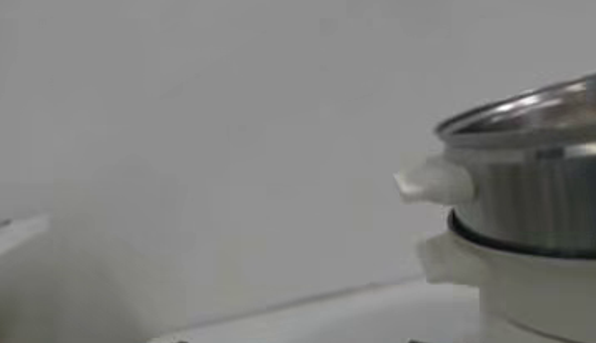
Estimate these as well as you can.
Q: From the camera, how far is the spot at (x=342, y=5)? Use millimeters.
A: 696mm, roughly.
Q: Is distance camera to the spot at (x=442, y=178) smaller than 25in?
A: Yes
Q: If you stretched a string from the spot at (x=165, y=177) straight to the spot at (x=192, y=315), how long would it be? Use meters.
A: I'd say 0.20m.
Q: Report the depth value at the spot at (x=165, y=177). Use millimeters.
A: Looks like 733mm.
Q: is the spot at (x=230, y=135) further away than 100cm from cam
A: No
